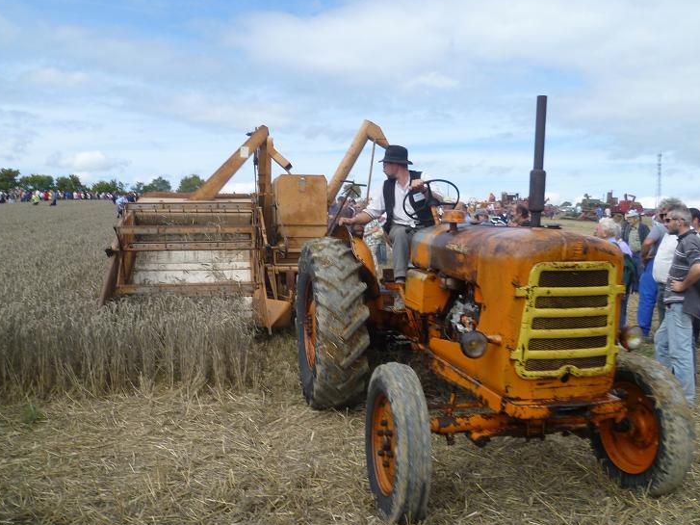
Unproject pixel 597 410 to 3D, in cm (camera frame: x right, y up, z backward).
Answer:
(124, -75, -298)

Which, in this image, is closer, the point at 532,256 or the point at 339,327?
the point at 532,256

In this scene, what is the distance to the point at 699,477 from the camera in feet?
11.7

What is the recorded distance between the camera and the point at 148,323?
515 centimetres

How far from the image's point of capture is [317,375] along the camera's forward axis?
4216 millimetres

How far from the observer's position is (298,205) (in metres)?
7.44

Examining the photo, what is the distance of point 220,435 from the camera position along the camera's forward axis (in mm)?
4097

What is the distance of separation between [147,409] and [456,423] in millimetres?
2603

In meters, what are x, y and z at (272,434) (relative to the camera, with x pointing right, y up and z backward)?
(-0.54, -1.20, -4.16)

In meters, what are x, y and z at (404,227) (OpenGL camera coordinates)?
(0.41, 0.26, -4.44)

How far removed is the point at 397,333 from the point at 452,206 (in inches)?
48.3

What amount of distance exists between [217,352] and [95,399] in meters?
0.99

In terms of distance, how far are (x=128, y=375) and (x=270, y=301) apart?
1.57 m

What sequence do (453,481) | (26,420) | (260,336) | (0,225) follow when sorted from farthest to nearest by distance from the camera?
(0,225) > (260,336) > (26,420) > (453,481)

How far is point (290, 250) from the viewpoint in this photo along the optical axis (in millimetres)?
7281

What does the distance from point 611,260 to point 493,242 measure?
59cm

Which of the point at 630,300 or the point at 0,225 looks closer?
the point at 630,300

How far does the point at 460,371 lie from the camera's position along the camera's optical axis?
3.39 m

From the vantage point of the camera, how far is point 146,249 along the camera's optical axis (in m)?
6.44

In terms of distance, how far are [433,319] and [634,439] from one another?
1348 mm

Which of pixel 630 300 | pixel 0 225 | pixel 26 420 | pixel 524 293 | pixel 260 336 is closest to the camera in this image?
pixel 524 293

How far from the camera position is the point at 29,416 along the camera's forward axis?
4243 millimetres

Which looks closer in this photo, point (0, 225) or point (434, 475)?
point (434, 475)
